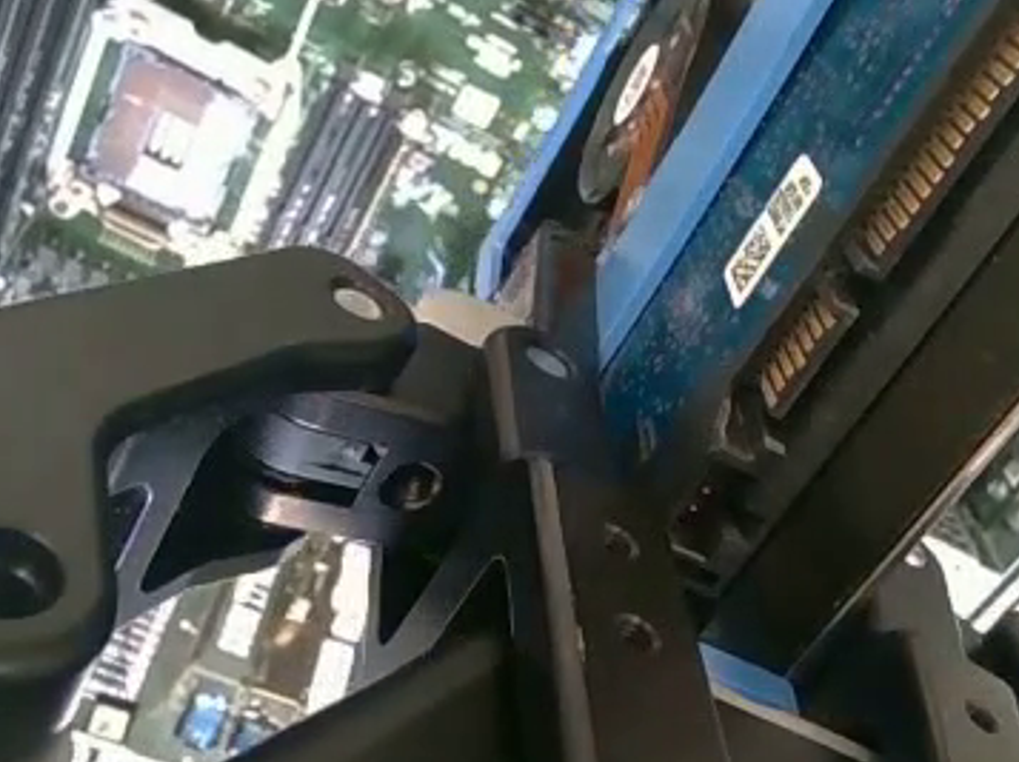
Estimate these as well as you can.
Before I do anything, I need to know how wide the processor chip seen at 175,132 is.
2.0 in
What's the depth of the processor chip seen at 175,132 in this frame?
17.0 in
